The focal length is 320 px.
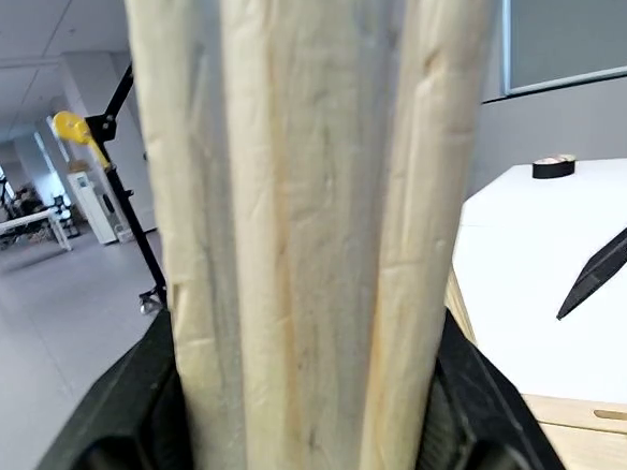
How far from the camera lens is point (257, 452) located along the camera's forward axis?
0.197 feet

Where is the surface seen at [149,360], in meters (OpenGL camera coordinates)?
(-0.029, -0.022, -0.055)

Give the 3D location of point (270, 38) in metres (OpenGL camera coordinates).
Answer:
(-0.006, 0.028, -0.048)

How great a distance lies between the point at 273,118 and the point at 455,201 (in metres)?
0.034

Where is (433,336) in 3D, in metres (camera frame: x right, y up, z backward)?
(0.021, -0.018, -0.057)

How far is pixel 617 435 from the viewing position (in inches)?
10.38

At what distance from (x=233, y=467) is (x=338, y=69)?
7.4 centimetres

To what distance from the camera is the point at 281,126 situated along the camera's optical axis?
0.051 m

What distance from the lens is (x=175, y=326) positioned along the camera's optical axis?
0.057 m

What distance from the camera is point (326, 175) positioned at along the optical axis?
53 millimetres

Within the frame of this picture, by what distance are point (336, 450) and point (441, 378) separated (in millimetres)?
26

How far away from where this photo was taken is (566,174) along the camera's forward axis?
3.285 feet

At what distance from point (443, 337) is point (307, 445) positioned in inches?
1.32

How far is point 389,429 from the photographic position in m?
0.058

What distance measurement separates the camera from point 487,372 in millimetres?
56

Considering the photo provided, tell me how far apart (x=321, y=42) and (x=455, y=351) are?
0.056 metres

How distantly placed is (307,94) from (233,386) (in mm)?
51

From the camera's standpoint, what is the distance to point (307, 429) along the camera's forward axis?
0.059 m
